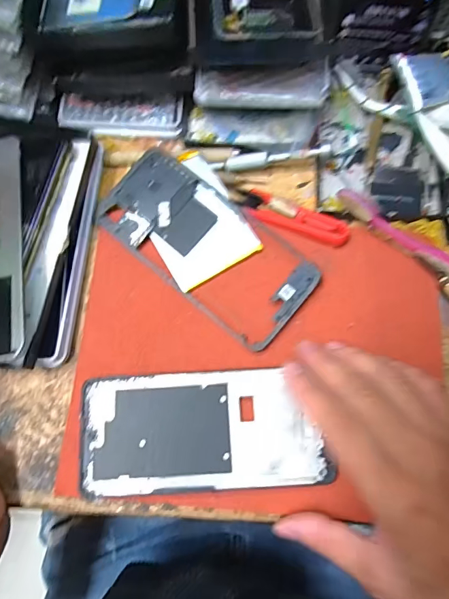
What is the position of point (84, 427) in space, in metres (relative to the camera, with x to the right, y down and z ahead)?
(-0.093, 0.085, 0.268)

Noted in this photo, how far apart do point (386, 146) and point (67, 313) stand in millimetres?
279

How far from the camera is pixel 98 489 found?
258mm

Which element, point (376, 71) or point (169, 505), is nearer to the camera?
point (169, 505)

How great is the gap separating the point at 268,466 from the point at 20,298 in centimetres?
19.3

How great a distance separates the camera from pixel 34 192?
11.05 inches

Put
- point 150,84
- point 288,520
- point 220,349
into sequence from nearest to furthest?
point 288,520 → point 220,349 → point 150,84

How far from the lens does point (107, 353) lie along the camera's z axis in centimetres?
28.7

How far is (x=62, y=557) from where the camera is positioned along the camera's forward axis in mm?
411

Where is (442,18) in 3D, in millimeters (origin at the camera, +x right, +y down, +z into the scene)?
(179, -231, 333)

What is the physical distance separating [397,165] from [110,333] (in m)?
0.257

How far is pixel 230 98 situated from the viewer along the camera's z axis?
0.295 m

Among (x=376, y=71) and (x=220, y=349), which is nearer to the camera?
(x=220, y=349)

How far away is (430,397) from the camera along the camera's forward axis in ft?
0.795

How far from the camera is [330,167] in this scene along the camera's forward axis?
324 mm

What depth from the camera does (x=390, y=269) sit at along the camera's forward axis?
296 millimetres

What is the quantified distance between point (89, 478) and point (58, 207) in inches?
7.48

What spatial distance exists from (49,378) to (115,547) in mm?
225

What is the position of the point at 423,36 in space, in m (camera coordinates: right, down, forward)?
(0.153, -0.203, 0.313)

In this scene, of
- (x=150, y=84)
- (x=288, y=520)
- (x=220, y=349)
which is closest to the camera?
(x=288, y=520)

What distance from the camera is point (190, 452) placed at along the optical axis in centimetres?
26.5

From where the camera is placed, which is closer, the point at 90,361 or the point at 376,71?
the point at 90,361

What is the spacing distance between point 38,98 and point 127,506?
12.02 inches
